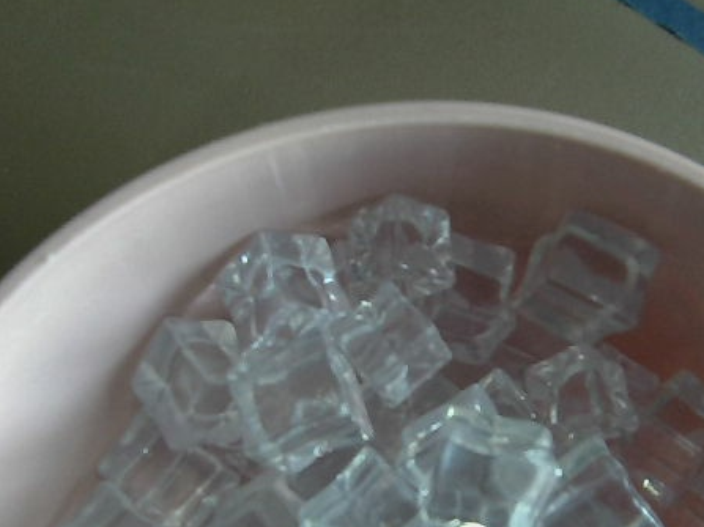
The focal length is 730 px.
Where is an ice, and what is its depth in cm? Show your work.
Pixel: (178, 383)
Opposite edges: (184, 319), (187, 447)
Size in the image = √((187 - 184)² + (447 - 319)²) = 128 px
Actual size ≈ 2.9 cm
Distance = focal length × actual size / size in the image = 730 × 2.9 / 128 = 16.5 cm
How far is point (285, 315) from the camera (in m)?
0.16
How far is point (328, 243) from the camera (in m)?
0.16
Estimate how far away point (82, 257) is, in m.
0.12
